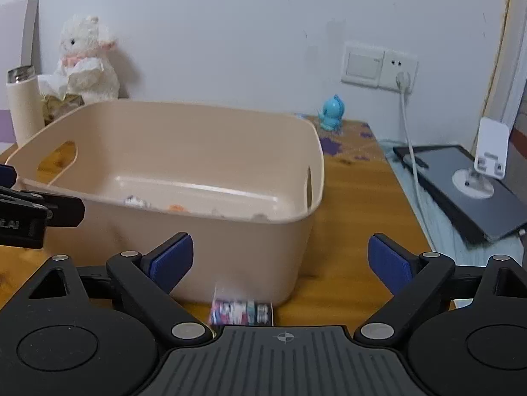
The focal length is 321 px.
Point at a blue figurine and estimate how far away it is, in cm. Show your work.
Position in the image: (332, 113)
Edge pixels: (327, 130), (335, 95)
Size in pixels = sqrt((335 - 327)^2 + (130 - 95)^2) = 36 px
Physical size ≈ 7.6 cm
Depth = focal length * physical size / size in pixels = 321 * 7.6 / 36 = 67.8 cm
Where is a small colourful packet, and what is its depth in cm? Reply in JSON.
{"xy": [240, 312], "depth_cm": 23.9}
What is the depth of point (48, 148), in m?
0.284
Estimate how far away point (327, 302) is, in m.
0.282
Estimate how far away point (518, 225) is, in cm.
48.0
